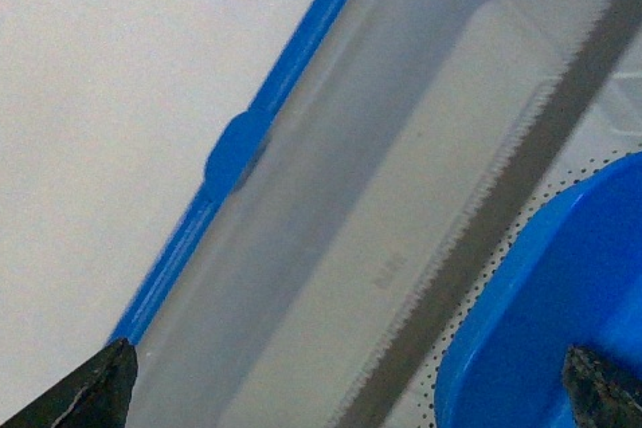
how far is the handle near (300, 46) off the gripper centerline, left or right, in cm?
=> left by 0.8
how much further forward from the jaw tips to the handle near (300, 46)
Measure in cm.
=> 38.4
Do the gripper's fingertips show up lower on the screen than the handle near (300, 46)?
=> yes
